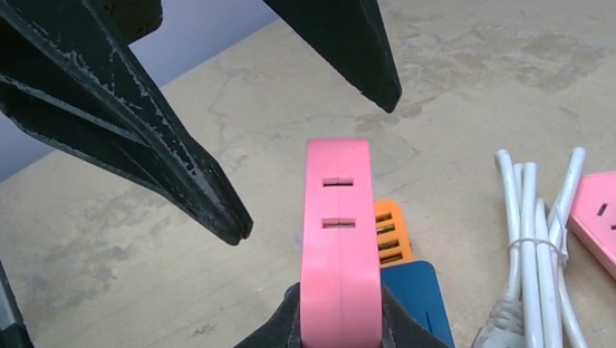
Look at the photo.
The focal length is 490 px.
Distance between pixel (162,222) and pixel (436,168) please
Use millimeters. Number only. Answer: 218
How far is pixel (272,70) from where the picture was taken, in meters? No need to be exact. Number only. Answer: 0.54
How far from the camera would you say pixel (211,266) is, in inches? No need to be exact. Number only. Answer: 13
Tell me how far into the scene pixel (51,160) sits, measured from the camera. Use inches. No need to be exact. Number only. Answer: 21
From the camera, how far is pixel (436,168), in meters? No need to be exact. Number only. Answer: 0.35
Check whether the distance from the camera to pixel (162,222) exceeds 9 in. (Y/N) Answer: Y.
